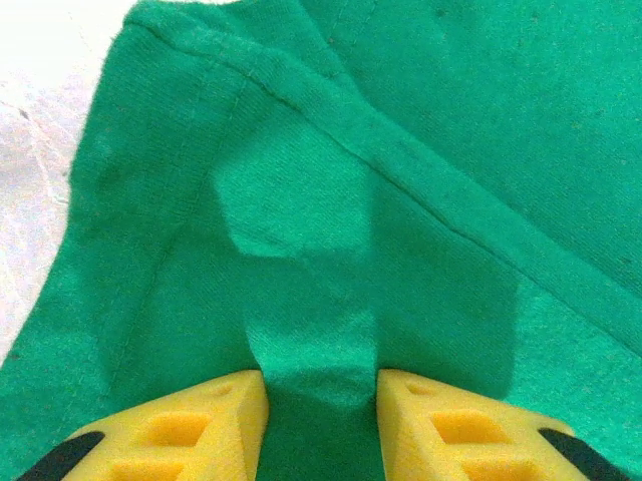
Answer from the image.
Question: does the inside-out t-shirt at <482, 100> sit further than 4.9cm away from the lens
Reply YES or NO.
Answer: YES

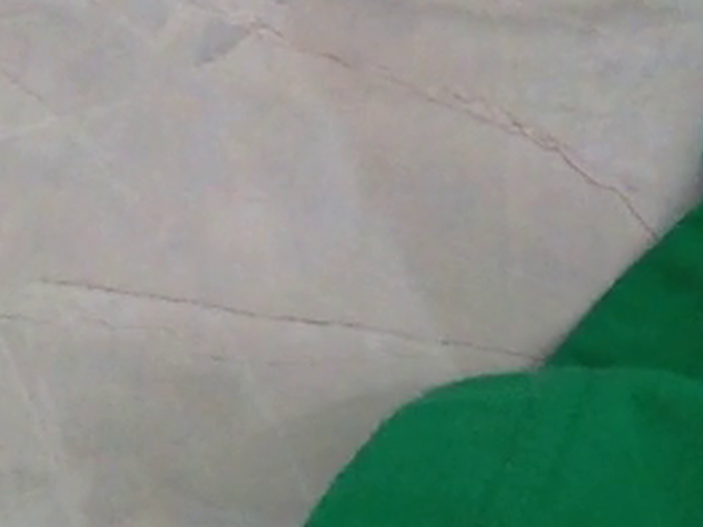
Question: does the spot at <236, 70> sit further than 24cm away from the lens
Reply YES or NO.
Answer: NO

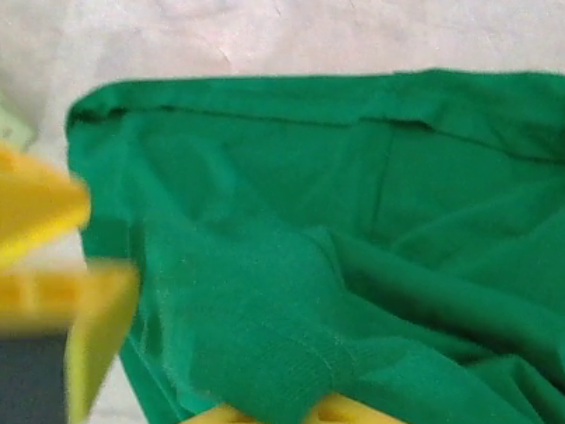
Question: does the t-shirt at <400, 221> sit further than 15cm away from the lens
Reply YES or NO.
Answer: YES

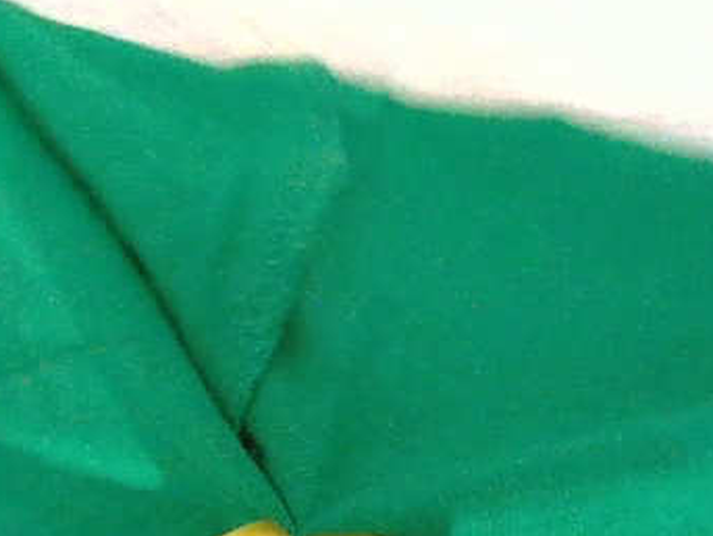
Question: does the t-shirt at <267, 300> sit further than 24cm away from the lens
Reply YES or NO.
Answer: NO

